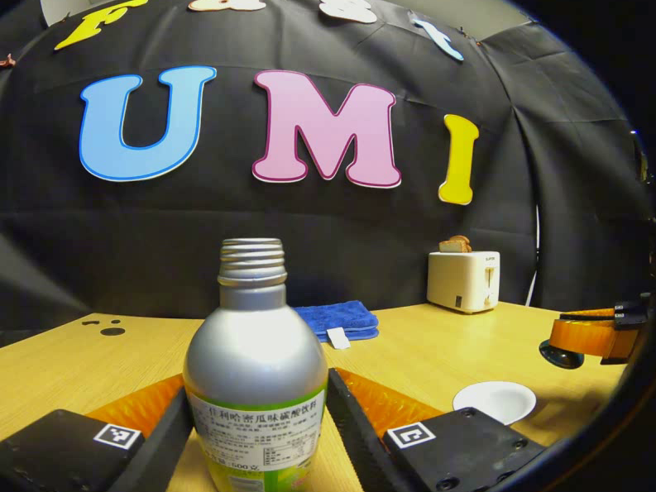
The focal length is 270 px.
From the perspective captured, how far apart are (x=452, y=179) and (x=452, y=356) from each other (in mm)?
512

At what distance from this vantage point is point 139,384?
218 millimetres

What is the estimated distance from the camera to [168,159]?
0.407 metres

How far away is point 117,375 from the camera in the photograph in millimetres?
221

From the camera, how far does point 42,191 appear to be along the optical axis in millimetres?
316

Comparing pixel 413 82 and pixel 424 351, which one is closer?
pixel 424 351

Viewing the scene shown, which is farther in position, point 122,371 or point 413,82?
point 413,82

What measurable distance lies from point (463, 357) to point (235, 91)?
2.221 ft

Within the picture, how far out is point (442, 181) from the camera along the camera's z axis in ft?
2.087

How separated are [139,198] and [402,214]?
0.572 metres

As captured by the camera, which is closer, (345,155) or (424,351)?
(424,351)

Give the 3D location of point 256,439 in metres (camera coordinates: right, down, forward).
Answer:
(-0.021, 0.086, 0.074)

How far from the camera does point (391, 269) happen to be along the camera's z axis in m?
0.622

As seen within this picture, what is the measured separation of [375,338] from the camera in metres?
0.452

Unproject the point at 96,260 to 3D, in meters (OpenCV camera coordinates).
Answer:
(-0.480, 0.033, 0.398)

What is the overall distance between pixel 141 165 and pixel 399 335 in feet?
2.020

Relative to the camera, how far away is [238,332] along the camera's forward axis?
86mm

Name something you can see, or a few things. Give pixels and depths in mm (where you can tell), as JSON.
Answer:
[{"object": "desk", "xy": [66, 362], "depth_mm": 204}, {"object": "teacup", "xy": [495, 401]}, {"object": "water bottle", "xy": [256, 379]}, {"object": "lid", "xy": [560, 355]}]
